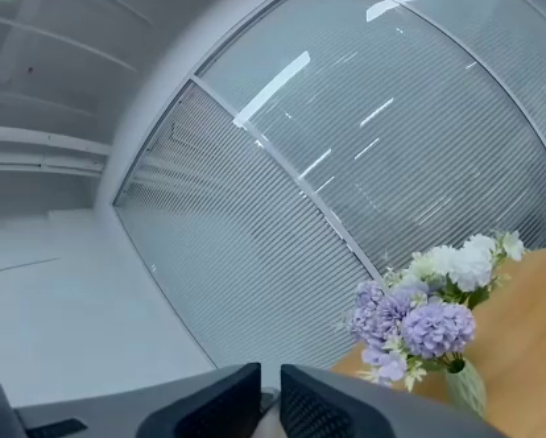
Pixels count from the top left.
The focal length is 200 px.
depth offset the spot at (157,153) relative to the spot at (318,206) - 31.1 centimeters.
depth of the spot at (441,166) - 65.2 centimeters.
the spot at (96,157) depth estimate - 122.3 centimeters.
